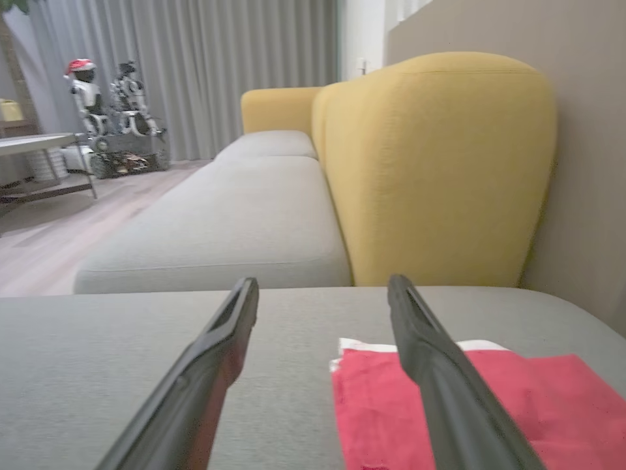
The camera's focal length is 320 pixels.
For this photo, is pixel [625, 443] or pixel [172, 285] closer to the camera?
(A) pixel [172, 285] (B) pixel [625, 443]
B
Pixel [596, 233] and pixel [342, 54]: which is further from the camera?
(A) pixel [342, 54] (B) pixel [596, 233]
A
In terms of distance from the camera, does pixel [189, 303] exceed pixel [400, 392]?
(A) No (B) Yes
B
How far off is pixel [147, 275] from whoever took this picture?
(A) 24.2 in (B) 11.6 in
A
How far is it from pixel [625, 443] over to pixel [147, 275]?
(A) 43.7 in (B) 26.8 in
B
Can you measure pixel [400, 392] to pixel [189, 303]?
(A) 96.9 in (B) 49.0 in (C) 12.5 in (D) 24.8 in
C
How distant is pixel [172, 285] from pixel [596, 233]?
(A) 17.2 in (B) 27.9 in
B
